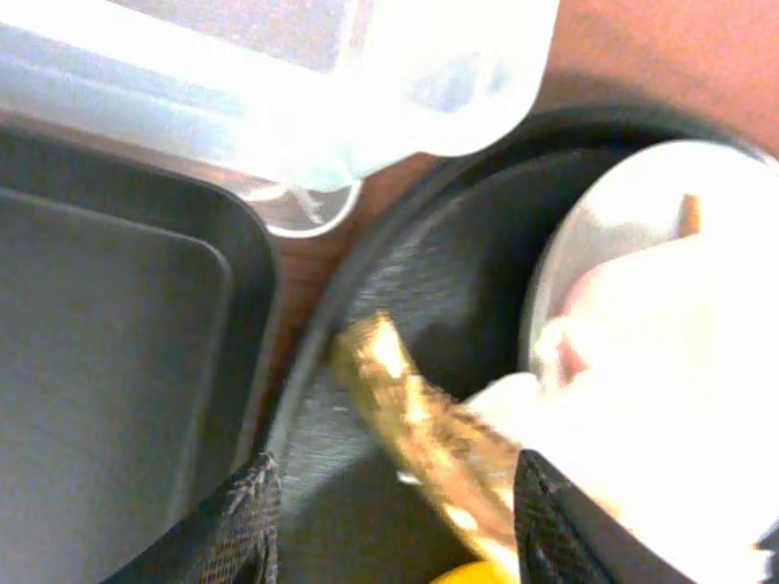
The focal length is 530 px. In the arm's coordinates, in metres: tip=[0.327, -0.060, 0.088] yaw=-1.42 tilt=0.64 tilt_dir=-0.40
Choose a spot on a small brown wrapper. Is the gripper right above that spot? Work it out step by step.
Small brown wrapper: pixel (408, 412)
Where the gripper would land: (300, 409)
Gap right in the image ≈ 0.026 m
Gap up in the image ≈ 0.002 m
Image right, in the arm's axes = (cos(yaw), sin(yaw)) = (cos(-1.42), sin(-1.42)) = (0.150, -0.989)
Image up, in the arm's axes = (-sin(yaw), cos(yaw)) = (0.989, 0.150)
Move = gap right * image right + gap up * image up = 0.026 * (0.150, -0.989) + 0.002 * (0.989, 0.150) = (0.006, -0.025) m
New position = tip + move = (0.327, -0.060) + (0.006, -0.025) = (0.333, -0.085) m
Distance to move = sqrt(0.006^2 + (-0.025)^2) = 0.026 m
Lined up (within 0.02 m)? 0.026 >= 0.02, so no
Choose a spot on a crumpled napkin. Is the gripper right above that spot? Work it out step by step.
Crumpled napkin: pixel (692, 390)
Where the gripper would land: (300, 409)
Gap right in the image ≈ 0.120 m
Gap up in the image ≈ 0.008 m
Image right, in the arm's axes = (cos(yaw), sin(yaw)) = (cos(-1.42), sin(-1.42)) = (0.150, -0.989)
Image up, in the arm's axes = (-sin(yaw), cos(yaw)) = (0.989, 0.150)
Move = gap right * image right + gap up * image up = 0.120 * (0.150, -0.989) + 0.008 * (0.989, 0.150) = (0.026, -0.117) m
New position = tip + move = (0.327, -0.060) + (0.026, -0.117) = (0.353, -0.177) m
Distance to move = sqrt(0.026^2 + (-0.117)^2) = 0.120 m
Lined up (within 0.02 m)? 0.120 >= 0.02, so no
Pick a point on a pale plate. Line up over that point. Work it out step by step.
Pale plate: pixel (612, 211)
Where the gripper would land: (300, 409)
Gap right in the image ≈ 0.139 m
Gap up in the image ≈ 0.082 m
Image right, in the arm's axes = (cos(yaw), sin(yaw)) = (cos(-1.42), sin(-1.42)) = (0.150, -0.989)
Image up, in the arm's axes = (-sin(yaw), cos(yaw)) = (0.989, 0.150)
Move = gap right * image right + gap up * image up = 0.139 * (0.150, -0.989) + 0.082 * (0.989, 0.150) = (0.102, -0.125) m
New position = tip + move = (0.327, -0.060) + (0.102, -0.125) = (0.429, -0.185) m
Distance to move = sqrt(0.102^2 + (-0.125)^2) = 0.161 m
Already lined up (within 0.02 m)? 0.161 >= 0.02, so no
